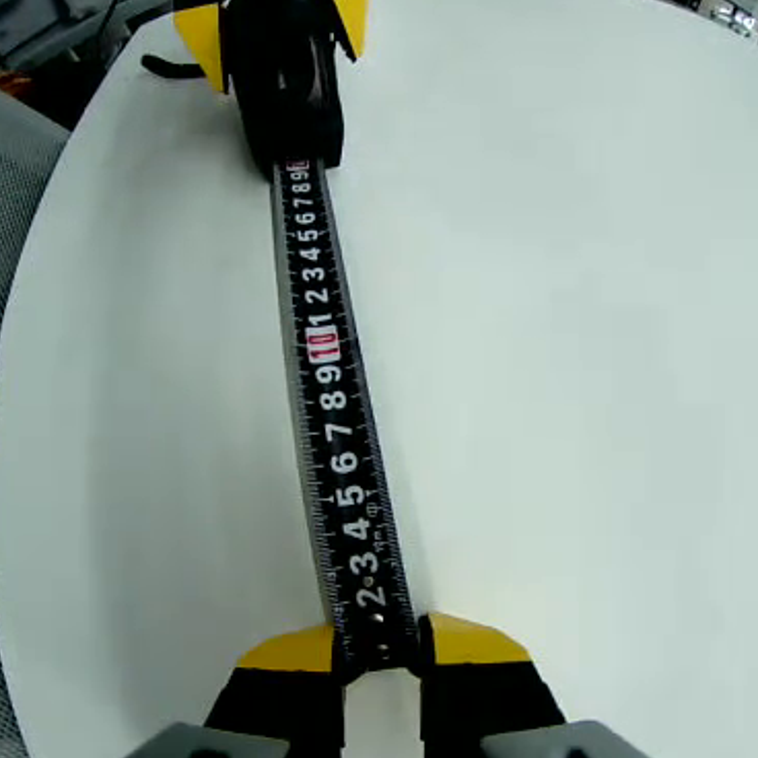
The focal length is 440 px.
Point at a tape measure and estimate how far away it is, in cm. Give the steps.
Location: (347, 497)
Edges: (295, 423), (370, 408)
Size in pixels = sqrt((370 - 295)^2 + (423 - 408)^2) = 76 px
Real size ≈ 2.3 cm
Depth = focal length * real size / size in pixels = 440 * 2.3 / 76 = 13.3 cm
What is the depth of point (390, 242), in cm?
16.4
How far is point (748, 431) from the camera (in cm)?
13.7
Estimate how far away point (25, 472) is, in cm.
14.2
